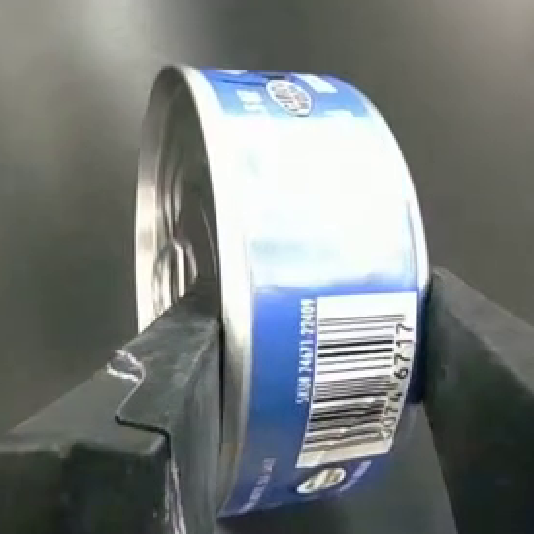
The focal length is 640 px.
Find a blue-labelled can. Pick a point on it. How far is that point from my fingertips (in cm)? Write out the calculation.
Where the fingertips would meet: at (337, 306), depth ≈ 10.9 cm
Blue-labelled can: at (274, 199), depth ≈ 8.9 cm
Forward = object depth − fingertip depth = 8.9 − 10.9 = -2.0 cm
Right of the fingertips ≈ -1.1 cm
Down from the fingertips ≈ -1.8 cm
Straight-line distance = √(forward² + right² + down²) = √((-2.0)² + (-1.1)² + (-1.8)²) = 2.9 cm
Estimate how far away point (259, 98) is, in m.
0.101
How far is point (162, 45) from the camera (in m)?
0.248
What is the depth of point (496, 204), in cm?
18.2
